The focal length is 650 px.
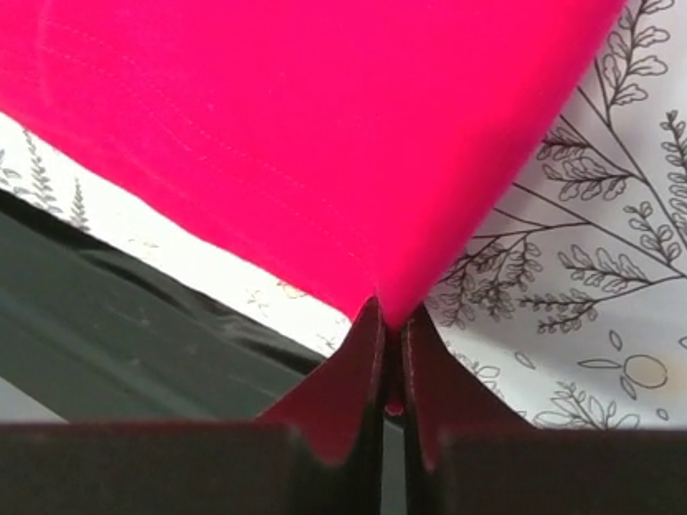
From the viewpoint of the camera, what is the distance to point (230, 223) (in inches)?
6.86

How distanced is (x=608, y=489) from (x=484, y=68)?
9.6cm

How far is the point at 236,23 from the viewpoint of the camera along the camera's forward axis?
141mm

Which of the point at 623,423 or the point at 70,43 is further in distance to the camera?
the point at 70,43

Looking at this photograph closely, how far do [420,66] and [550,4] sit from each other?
0.028 m

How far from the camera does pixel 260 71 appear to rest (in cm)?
14.5

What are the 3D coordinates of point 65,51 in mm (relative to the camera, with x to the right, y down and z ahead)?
(-73, -54, 175)

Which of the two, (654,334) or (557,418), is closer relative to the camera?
(654,334)

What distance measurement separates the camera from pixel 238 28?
0.463 ft

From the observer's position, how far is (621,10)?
0.333ft

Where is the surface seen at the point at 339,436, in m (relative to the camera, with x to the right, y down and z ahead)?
(0.000, 0.020, 0.074)

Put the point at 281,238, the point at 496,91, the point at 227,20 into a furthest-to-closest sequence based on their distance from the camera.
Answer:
the point at 281,238 → the point at 227,20 → the point at 496,91

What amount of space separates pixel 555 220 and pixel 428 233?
0.090 ft

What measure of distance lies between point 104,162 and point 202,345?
7.2cm

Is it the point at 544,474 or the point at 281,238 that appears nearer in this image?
the point at 544,474

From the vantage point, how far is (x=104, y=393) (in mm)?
294

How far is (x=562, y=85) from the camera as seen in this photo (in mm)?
111

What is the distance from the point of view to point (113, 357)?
0.272 metres

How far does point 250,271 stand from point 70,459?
158mm

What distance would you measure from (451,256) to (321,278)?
4.0 cm

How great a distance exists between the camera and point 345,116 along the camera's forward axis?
139 millimetres

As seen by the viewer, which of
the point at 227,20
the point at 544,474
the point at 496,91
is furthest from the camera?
the point at 227,20

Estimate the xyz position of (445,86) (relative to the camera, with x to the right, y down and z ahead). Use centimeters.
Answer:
(1.9, -3.3, 12.1)
